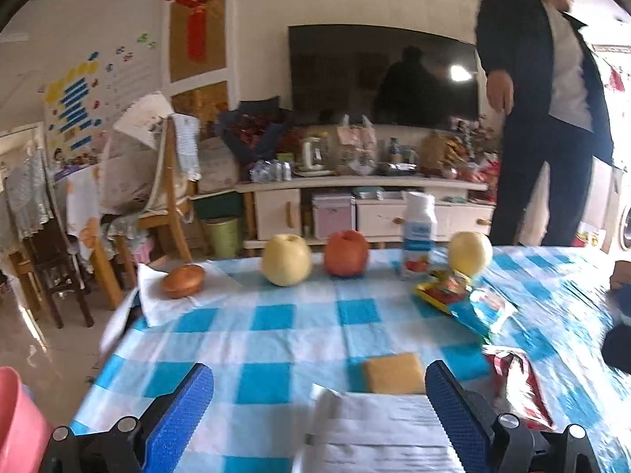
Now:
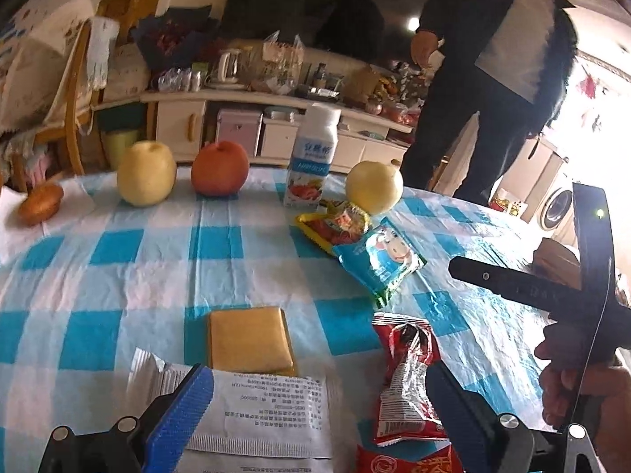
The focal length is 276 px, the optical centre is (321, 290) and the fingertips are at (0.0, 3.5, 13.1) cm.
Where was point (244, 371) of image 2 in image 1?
[399, 393]
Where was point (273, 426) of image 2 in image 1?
[423, 426]
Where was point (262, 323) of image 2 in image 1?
[406, 363]
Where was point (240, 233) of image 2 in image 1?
[374, 303]
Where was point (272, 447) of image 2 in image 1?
[423, 439]
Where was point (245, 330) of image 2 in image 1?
[395, 369]
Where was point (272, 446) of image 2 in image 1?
[423, 438]
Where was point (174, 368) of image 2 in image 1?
[349, 394]
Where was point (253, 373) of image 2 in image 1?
[406, 394]
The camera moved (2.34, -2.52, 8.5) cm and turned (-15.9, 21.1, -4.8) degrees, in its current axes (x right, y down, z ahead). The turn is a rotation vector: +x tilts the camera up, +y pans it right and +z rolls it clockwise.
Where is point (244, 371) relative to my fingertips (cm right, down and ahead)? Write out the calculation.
Same point in image 1: (399, 393)
Lens distortion: too large to triangulate
Estimated depth ≈ 17.2 cm
Right of the camera ≈ -5.1 cm
Down from the camera ≈ 5.4 cm
From the fingertips = (right, down, depth) − fingertips = (-5.1, 5.4, 17.2) − (0.0, 3.5, 13.1) = (-5.1, 1.9, 4.1) cm
Would the fingertips close on that exact spot? no
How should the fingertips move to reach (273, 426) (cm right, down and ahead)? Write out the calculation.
Same point in image 1: (423, 426)
Lens distortion: too large to triangulate
Estimated depth ≈ 14.2 cm
Right of the camera ≈ -2.8 cm
Down from the camera ≈ 7.8 cm
From the fingertips = (right, down, depth) − fingertips = (-2.8, 7.8, 14.2) − (0.0, 3.5, 13.1) = (-2.8, 4.3, 1.1) cm
Would the fingertips close on that exact spot? no
